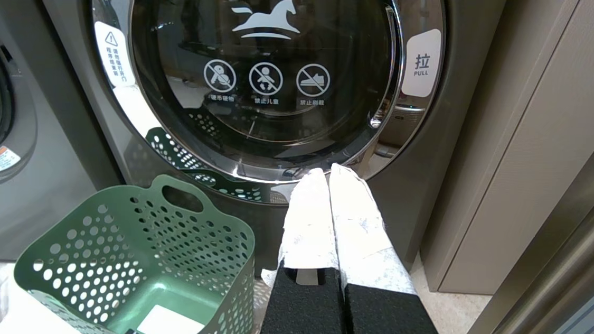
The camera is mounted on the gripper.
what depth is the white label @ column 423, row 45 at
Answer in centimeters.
48.6 cm
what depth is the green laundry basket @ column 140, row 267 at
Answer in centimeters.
86.2 cm
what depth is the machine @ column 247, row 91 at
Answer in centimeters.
56.1 cm
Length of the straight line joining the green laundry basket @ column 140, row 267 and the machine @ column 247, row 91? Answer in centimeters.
56.1 cm
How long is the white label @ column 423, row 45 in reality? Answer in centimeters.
9.2 cm
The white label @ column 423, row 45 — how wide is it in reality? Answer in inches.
2.0 in
